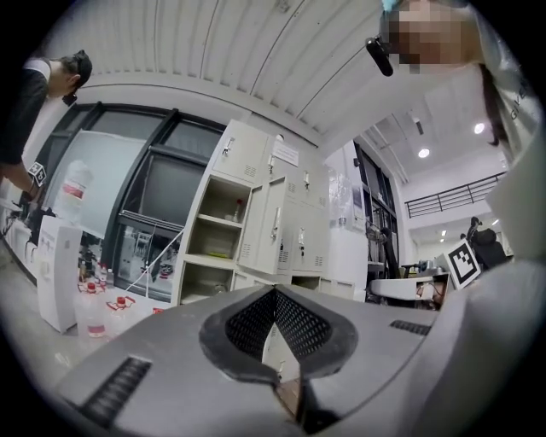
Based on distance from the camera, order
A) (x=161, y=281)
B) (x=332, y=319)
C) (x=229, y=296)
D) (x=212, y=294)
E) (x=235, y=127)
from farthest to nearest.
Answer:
1. (x=161, y=281)
2. (x=235, y=127)
3. (x=212, y=294)
4. (x=229, y=296)
5. (x=332, y=319)

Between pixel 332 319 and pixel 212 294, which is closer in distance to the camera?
pixel 332 319

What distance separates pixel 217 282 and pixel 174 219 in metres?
0.842

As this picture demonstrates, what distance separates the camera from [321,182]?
101.9 cm

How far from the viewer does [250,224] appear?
2.140 feet

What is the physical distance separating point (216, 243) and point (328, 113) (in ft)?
7.040

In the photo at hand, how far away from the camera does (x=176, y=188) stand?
123.6 cm

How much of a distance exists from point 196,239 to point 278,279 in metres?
0.677

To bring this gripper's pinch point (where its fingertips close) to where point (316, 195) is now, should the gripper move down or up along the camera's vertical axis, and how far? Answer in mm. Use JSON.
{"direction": "up", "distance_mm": 236}

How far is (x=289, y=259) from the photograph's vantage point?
29.39 inches

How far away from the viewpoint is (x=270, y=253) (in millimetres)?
494

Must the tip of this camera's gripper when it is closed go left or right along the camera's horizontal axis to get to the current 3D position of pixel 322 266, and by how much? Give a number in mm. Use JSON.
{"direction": "right", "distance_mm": 335}

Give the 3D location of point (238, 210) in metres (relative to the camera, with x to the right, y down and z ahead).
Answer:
(-0.276, -0.063, 0.985)

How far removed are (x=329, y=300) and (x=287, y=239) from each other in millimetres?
694

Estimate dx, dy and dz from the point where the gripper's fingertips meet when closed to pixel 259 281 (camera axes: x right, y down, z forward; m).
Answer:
(-0.065, 0.204, 0.383)

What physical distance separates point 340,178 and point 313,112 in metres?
1.121

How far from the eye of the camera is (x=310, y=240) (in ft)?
2.778

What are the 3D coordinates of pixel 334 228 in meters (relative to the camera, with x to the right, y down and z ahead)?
(0.484, 0.079, 0.956)

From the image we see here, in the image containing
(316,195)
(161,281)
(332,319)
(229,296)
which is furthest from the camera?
(161,281)

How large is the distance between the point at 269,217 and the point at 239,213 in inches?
18.98

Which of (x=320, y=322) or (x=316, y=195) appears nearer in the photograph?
(x=320, y=322)

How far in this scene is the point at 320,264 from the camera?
2.771ft

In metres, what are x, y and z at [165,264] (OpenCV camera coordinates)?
(-1.321, 0.559, 1.242)

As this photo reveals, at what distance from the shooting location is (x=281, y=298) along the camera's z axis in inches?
3.86

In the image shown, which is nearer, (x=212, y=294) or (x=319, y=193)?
(x=212, y=294)

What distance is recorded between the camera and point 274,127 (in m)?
1.569

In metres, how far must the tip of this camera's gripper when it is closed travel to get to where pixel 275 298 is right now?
0.020
